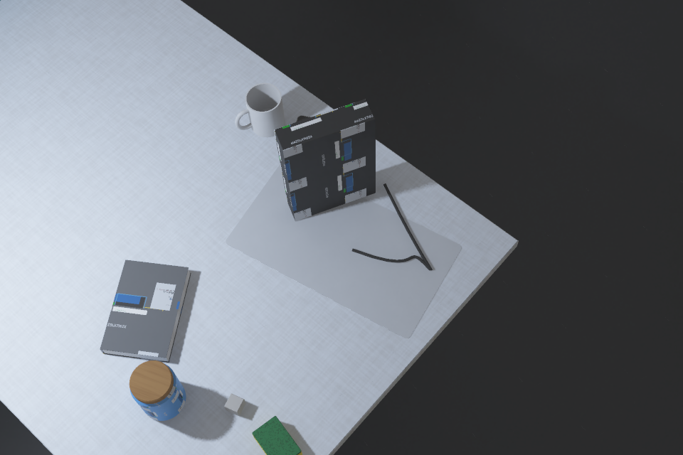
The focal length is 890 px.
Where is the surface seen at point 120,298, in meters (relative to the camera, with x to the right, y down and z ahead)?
(-0.456, 0.146, 1.844)

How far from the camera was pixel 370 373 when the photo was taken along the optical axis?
178.0 cm

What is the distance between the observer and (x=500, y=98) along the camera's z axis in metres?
3.090

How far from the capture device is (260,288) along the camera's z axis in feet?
6.151

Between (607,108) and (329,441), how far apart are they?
1.825 metres

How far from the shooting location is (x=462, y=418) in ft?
8.451

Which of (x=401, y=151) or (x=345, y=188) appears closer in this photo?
(x=345, y=188)

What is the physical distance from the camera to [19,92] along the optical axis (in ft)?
7.004

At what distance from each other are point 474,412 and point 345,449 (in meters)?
0.387

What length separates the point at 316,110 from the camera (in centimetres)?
208.0

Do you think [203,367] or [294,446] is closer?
[294,446]

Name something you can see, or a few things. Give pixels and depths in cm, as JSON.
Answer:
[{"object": "sponge", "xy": [275, 439], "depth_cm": 169.3}, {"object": "cube", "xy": [235, 404], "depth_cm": 173.0}]

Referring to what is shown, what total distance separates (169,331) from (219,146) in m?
0.468

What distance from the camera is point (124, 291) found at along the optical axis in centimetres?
185.0

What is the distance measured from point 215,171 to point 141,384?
1.816ft

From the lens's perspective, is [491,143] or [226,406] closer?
[226,406]

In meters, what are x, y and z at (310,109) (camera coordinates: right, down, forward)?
(-0.072, -0.275, 2.081)

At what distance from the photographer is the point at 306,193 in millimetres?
1858
